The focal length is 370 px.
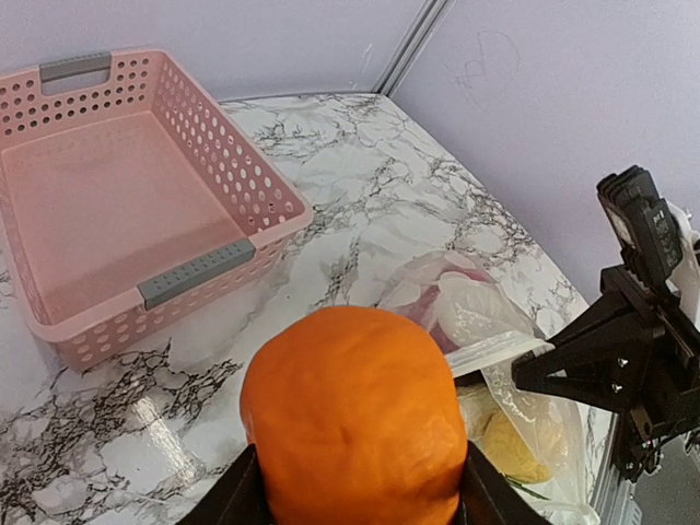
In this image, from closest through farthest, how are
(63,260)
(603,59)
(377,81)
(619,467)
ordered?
(63,260) → (619,467) → (603,59) → (377,81)

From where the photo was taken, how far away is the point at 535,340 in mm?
185

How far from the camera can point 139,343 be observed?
0.235 meters

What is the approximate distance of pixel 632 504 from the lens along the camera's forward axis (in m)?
0.346

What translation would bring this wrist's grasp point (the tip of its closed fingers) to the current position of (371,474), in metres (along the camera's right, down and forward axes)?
(0.002, -0.012, -0.027)

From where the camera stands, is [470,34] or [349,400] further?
[470,34]

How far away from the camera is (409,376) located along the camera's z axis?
0.254ft

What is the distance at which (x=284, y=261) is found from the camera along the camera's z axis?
0.342 metres

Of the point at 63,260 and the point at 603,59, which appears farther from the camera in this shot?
the point at 603,59

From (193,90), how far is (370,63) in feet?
1.449

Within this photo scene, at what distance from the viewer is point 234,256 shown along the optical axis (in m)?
0.218

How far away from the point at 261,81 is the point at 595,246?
640 millimetres

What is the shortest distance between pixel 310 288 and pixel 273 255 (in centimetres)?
5.6

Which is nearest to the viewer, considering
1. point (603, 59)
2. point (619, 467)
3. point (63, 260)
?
point (63, 260)

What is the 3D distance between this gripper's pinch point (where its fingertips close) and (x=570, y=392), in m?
0.158

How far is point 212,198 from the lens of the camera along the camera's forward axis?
343 mm

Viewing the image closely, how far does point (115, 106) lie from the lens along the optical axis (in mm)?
330

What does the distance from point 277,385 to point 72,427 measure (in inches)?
8.31

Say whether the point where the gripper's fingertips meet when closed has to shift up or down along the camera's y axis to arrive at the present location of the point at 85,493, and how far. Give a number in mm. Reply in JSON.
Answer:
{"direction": "down", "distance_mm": 87}

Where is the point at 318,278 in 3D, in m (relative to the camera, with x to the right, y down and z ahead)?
(-0.036, 0.008, 0.349)

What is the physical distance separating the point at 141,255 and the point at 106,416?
5.34 inches

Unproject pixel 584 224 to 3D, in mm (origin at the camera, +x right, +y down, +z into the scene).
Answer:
(417, -82, 586)

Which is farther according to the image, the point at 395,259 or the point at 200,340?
the point at 395,259

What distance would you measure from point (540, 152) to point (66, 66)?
71.6cm

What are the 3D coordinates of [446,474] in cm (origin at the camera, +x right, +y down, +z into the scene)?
(2.0, 4.6, 7.2)

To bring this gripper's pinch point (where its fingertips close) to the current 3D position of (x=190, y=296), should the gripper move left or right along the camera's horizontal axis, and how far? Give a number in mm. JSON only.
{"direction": "left", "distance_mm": 116}

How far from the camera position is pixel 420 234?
1.523ft
